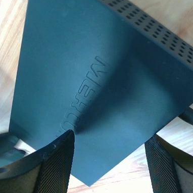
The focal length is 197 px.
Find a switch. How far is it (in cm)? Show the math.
Pixel: (103, 78)
Opposite edges: (24, 33), (158, 130)
Apparent size = sqrt((158 - 24)^2 + (130 - 33)^2) = 165 px
Physical size: about 9.7 cm
Depth = focal length * physical size / apparent size = 197 * 9.7 / 165 = 11.6 cm
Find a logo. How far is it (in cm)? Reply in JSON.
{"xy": [84, 95], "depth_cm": 12.3}
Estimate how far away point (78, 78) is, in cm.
11.7
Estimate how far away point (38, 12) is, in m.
0.100
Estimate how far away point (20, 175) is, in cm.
6.4
